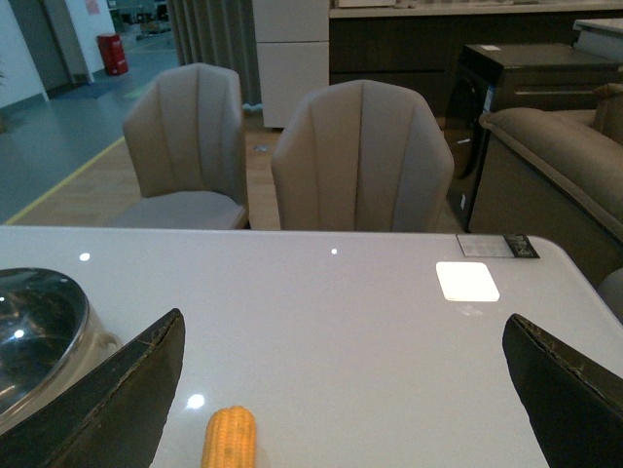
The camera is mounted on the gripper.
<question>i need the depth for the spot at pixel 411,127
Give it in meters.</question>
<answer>It's about 0.997m away.</answer>
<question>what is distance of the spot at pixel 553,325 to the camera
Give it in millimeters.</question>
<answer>Its depth is about 586mm.</answer>
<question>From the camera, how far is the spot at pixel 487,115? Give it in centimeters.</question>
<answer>169.4cm.</answer>
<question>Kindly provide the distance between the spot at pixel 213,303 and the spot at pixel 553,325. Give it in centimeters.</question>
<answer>About 53.1cm apart.</answer>
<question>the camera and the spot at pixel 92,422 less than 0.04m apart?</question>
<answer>no</answer>
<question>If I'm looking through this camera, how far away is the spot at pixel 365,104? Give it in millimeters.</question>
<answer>Close to 1013mm.</answer>
